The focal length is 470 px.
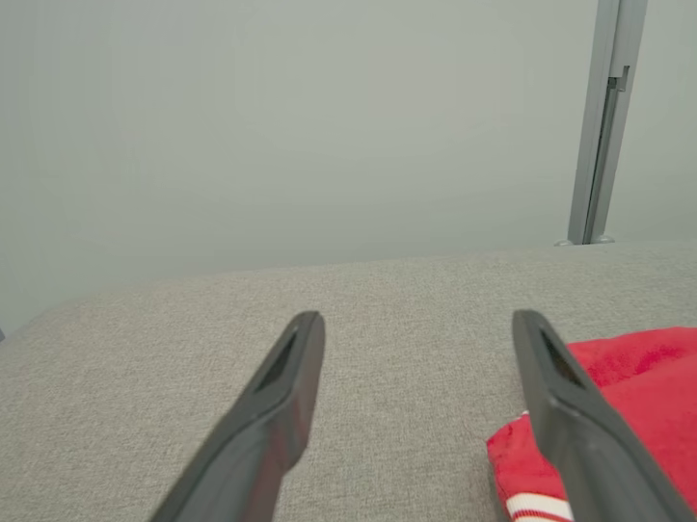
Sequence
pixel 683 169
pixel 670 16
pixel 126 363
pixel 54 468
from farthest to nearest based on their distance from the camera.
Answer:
pixel 683 169, pixel 670 16, pixel 126 363, pixel 54 468

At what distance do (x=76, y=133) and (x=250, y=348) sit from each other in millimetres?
532

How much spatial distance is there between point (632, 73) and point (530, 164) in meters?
0.19

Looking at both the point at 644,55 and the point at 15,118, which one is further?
the point at 15,118

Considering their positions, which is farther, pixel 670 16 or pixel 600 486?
pixel 670 16

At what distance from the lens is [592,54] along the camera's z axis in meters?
0.62

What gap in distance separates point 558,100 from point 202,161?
0.52 meters

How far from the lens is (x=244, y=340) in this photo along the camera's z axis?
34.8cm

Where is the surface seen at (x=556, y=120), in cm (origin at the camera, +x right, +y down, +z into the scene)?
(30.3, -20.6, 66.0)

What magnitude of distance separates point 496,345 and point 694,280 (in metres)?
0.20

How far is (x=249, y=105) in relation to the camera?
2.242 ft

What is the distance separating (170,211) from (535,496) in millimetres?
703

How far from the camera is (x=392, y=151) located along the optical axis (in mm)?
697

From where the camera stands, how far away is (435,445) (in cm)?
23.3

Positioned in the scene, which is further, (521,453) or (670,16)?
(670,16)

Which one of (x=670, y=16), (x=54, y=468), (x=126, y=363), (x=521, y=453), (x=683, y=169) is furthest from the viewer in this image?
(x=683, y=169)

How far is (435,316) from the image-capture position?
344mm

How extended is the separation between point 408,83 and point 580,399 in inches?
25.27

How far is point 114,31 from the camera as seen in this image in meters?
0.65

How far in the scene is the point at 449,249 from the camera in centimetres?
75.5

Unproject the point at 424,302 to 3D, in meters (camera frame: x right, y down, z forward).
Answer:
(0.060, 0.033, 0.364)

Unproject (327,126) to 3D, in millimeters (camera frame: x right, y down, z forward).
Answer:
(-26, -187, 688)

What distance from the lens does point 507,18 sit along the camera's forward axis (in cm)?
61.1
